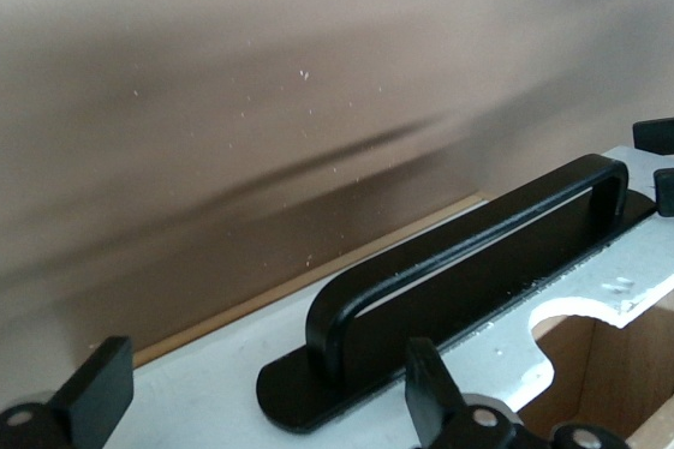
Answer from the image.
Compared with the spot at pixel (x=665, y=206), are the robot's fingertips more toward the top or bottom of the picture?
bottom
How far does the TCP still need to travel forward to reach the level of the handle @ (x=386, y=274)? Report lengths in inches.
1.0
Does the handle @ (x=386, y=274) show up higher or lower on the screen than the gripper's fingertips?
higher
